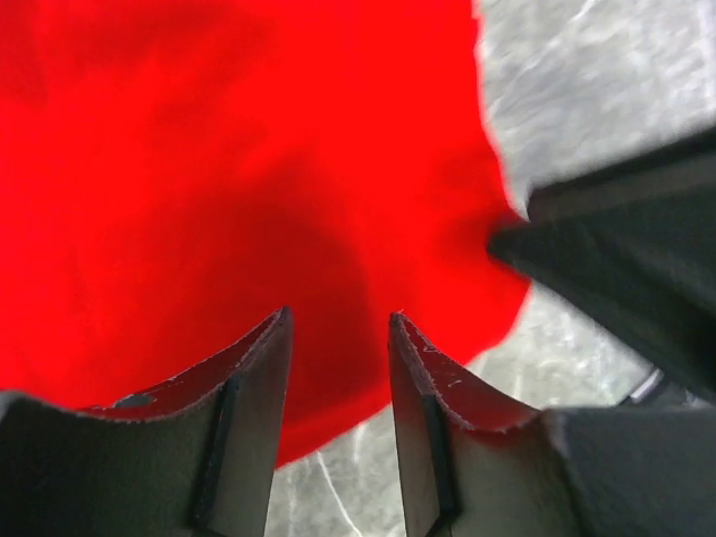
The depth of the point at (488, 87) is 265 millimetres.
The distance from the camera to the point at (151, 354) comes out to 163 millimetres.
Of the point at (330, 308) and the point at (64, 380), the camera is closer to the point at (64, 380).
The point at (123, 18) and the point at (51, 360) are 121 millimetres apart.
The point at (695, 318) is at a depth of 118 millimetres.
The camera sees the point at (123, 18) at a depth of 153 millimetres.
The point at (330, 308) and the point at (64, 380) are 103 millimetres apart.
